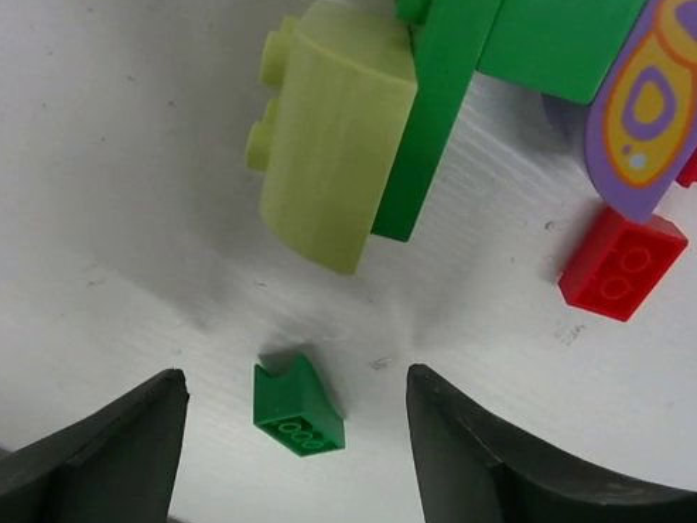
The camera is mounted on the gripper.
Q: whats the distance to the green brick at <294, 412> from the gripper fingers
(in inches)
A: 0.5 inches
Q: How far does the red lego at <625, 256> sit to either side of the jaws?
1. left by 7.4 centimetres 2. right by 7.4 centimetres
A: 2. right by 7.4 centimetres
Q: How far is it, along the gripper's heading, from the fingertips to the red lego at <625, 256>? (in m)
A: 0.006 metres
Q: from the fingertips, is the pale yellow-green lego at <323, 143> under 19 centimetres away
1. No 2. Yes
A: 2. Yes
